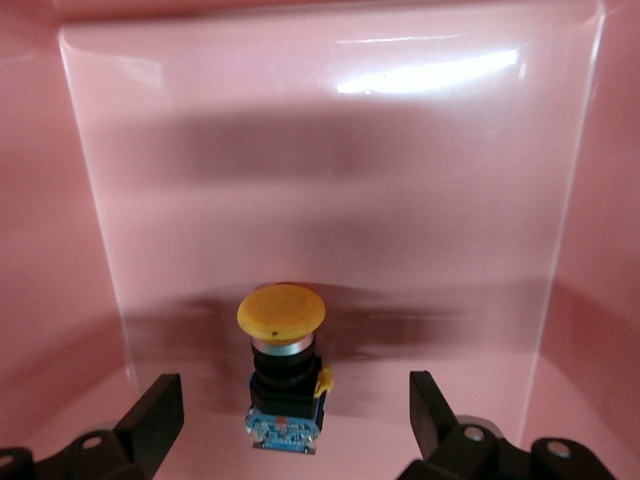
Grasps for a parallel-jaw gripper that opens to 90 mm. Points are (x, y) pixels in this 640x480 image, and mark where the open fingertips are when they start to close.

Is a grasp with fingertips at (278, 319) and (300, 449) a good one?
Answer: No

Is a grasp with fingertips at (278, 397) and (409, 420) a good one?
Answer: No

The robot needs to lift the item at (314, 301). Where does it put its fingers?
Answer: [[247, 354], [346, 367]]

